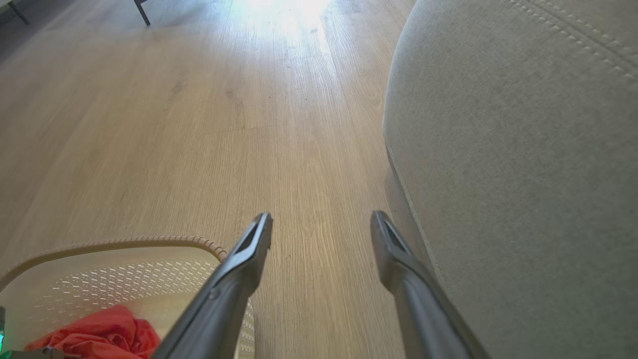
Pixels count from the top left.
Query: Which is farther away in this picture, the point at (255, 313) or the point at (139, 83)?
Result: The point at (139, 83).
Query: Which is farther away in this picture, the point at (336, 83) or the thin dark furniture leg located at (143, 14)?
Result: The thin dark furniture leg located at (143, 14).
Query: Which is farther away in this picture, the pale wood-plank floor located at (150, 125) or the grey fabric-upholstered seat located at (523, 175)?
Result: The pale wood-plank floor.
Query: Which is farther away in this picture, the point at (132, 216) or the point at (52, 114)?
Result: The point at (52, 114).
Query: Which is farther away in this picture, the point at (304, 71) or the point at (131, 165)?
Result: The point at (304, 71).
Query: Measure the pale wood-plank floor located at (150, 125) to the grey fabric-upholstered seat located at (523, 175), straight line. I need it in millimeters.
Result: 750 mm.
